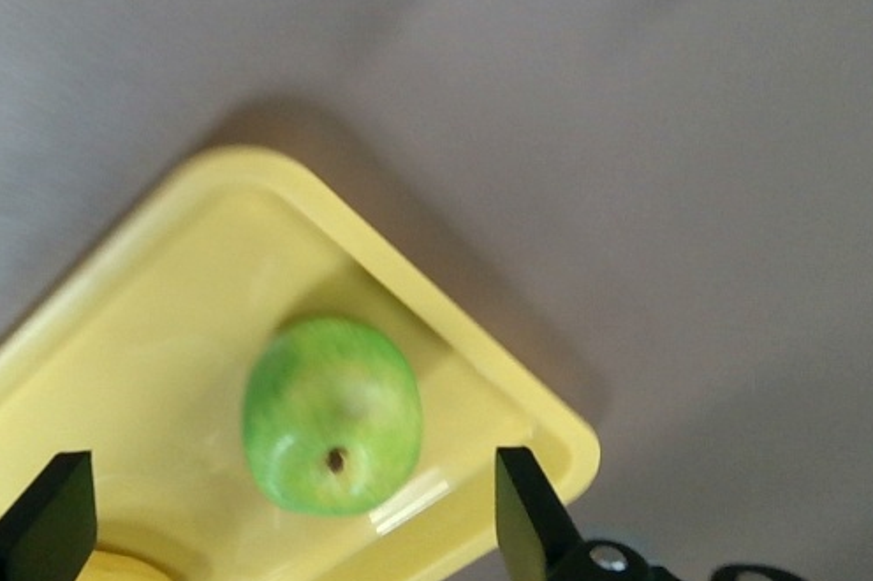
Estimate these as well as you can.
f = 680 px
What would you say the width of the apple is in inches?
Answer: About 3.0 inches
